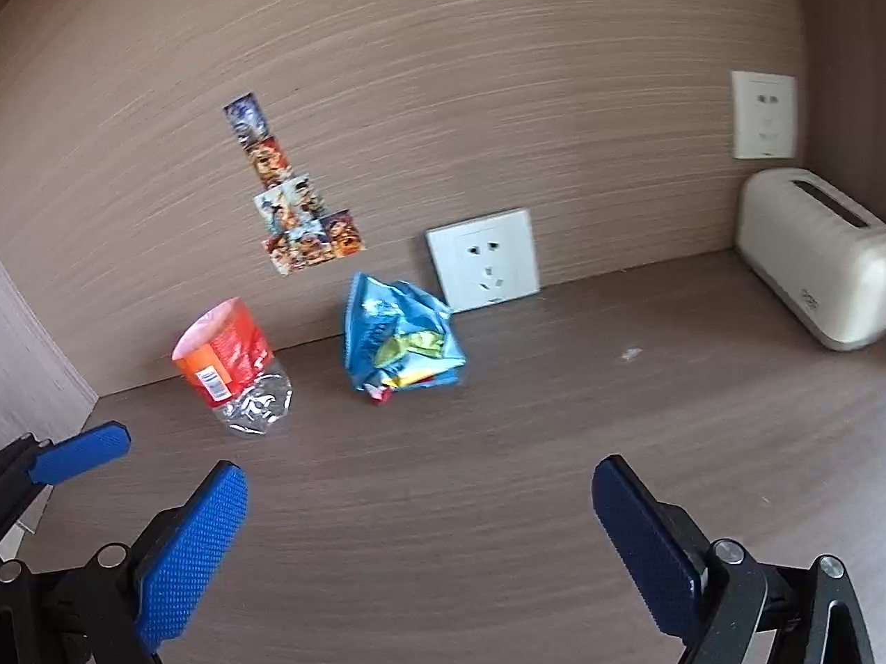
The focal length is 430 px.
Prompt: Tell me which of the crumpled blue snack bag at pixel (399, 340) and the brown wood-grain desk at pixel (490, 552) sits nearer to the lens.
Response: the brown wood-grain desk

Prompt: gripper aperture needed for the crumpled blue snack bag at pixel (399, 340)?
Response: ~8.3 centimetres

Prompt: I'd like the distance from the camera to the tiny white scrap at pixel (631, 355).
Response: ~29.7 centimetres

